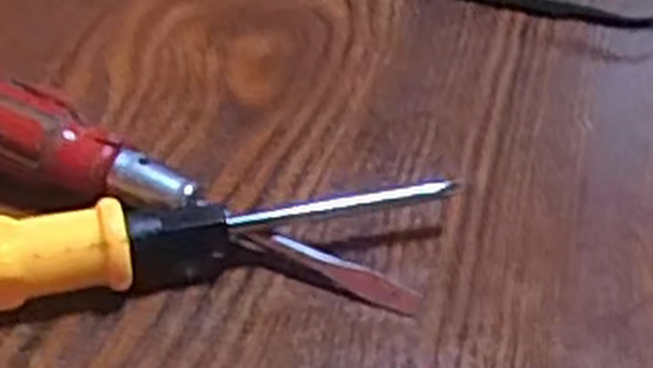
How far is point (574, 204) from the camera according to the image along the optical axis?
0.286 metres

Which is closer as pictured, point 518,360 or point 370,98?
point 518,360

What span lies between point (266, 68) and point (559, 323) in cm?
12.0

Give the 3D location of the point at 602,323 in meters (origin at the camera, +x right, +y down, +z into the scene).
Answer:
(0.064, 0.032, 0.254)

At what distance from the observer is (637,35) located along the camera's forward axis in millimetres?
349

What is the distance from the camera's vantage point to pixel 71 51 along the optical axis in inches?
12.83

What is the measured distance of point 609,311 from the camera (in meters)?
0.258

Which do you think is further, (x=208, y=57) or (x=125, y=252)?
(x=208, y=57)

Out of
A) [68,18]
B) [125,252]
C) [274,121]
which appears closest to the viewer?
[125,252]

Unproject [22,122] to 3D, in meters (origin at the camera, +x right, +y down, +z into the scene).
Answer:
(-0.072, -0.015, 0.262)

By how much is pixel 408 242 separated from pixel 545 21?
12.0 centimetres

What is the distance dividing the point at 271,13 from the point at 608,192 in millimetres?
120

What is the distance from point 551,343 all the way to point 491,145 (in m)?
0.072

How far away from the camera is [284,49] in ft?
1.088

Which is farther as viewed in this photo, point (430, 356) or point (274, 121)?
point (274, 121)

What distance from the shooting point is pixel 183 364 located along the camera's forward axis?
235 mm

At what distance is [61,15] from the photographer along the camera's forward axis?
34.0 centimetres

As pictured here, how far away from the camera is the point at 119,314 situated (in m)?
0.245

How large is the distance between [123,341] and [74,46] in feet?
0.395

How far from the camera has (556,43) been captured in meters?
0.348

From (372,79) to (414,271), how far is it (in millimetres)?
76

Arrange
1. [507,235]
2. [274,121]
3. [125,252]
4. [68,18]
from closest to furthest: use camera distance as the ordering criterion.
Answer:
[125,252], [507,235], [274,121], [68,18]

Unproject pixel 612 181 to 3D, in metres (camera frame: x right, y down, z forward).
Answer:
(0.077, -0.001, 0.293)
